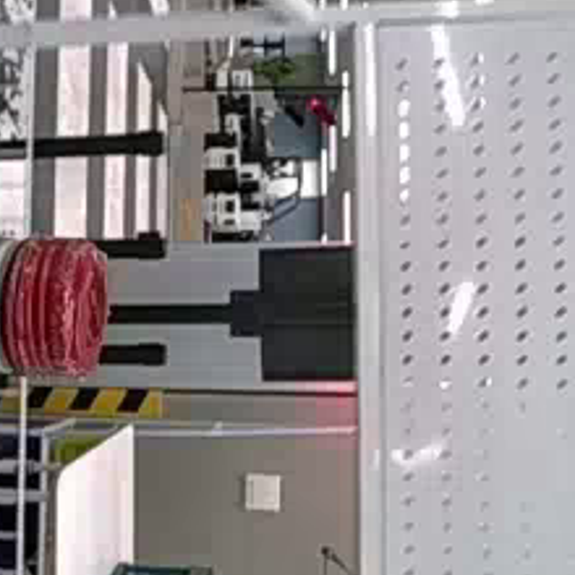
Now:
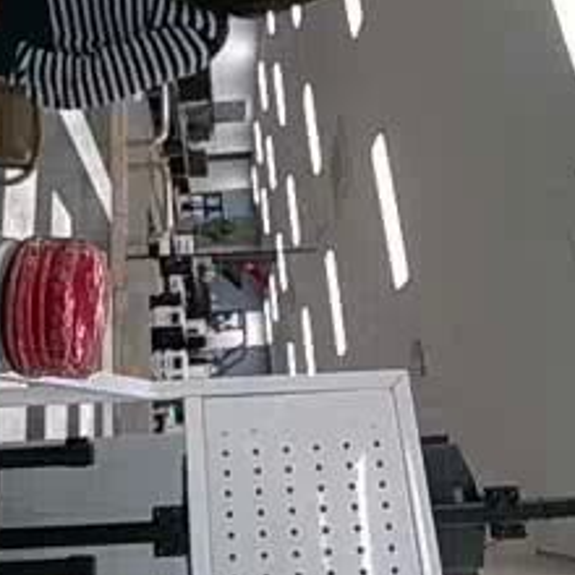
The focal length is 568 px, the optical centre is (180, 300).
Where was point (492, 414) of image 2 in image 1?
hidden
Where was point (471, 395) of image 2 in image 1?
hidden
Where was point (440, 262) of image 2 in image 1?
hidden
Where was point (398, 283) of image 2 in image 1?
hidden
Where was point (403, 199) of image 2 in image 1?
hidden
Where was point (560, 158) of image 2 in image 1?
out of view
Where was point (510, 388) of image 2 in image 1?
out of view
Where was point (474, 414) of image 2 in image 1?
hidden
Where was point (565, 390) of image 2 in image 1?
out of view
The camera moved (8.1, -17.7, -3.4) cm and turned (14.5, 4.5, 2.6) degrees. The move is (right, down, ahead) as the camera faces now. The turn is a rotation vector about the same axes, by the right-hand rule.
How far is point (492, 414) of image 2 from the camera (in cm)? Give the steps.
Match in image 1: hidden, so can't triangulate
Estimated depth ≈ 299.4 cm
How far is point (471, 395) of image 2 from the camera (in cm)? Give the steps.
Match in image 1: hidden, so can't triangulate
Estimated depth ≈ 322.9 cm
